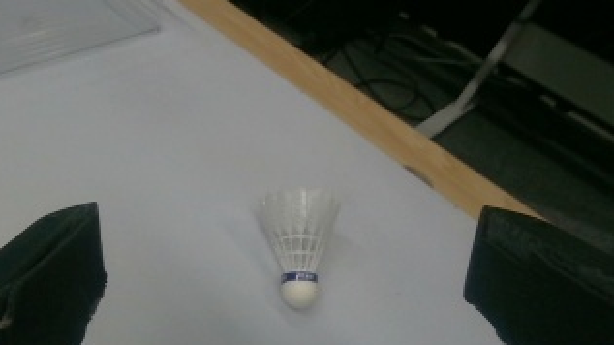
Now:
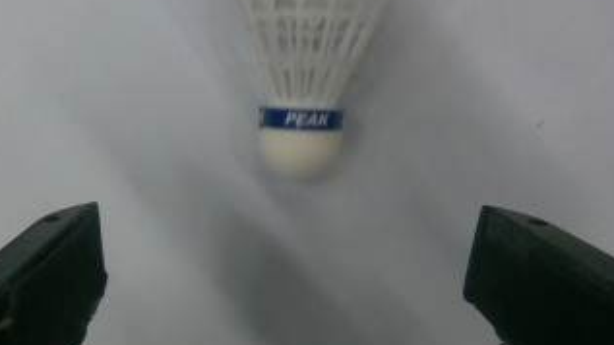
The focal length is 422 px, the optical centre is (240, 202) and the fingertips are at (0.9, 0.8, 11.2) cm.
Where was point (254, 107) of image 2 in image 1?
[277, 278]
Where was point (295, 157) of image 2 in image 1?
[301, 292]
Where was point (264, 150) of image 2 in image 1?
[284, 293]
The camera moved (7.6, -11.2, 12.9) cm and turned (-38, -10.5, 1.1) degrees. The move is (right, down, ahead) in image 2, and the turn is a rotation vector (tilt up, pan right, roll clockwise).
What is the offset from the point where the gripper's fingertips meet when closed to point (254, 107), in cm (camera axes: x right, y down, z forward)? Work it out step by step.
Same point in image 1: (277, 278)
Lens distortion: small
With the camera's turn undone = (277, 278) rotated by (38, 10.5, -1.1) degrees = (368, -26)
Shift in y = -26 - 107 = -133 px
Pixels from centre = -26 - 202 = -228 px
Depth = (focal length * move down - pixels from centre * move ahead) / shift = (422 * (-11.2) - (-228) * 12.9) / (-133) = (-4726.4 - (-2941.2)) / (-133) = -1785.2 / (-133) = 13.4 cm
Right of the camera = (x - centre x) * depth / focal length = (254 - 240) * 13.4 / 422 = 0.4 cm
Down from the camera = (y - centre y) * depth / focal length = (107 - 202) * 13.4 / 422 = -3.0 cm
Offset = (right, down, depth) - fingertips = (0.4, -3.0, 13.4) - (0.9, 0.8, 11.2) = (-0.5, -3.8, 2.2) cm
Would closing now pinch that exact spot? no
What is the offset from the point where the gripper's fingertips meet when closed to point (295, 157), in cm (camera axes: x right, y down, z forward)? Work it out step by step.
Same point in image 1: (301, 292)
Lens distortion: small
With the camera's turn undone = (301, 292) rotated by (38, 10.5, -1.1) degrees = (395, -10)
Shift in y = -10 - 157 = -167 px
Pixels from centre = -10 - 202 = -212 px
Depth = (focal length * move down - pixels from centre * move ahead) / shift = (422 * (-11.2) - (-212) * 12.9) / (-167) = (-4726.4 - (-2734.8)) / (-167) = -1991.6 / (-167) = 11.9 cm
Right of the camera = (x - centre x) * depth / focal length = (295 - 240) * 11.9 / 422 = 1.6 cm
Down from the camera = (y - centre y) * depth / focal length = (157 - 202) * 11.9 / 422 = -1.3 cm
Offset = (right, down, depth) - fingertips = (1.6, -1.3, 11.9) - (0.9, 0.8, 11.2) = (0.7, -2.1, 0.7) cm
Would closing now pinch that exact spot? maybe
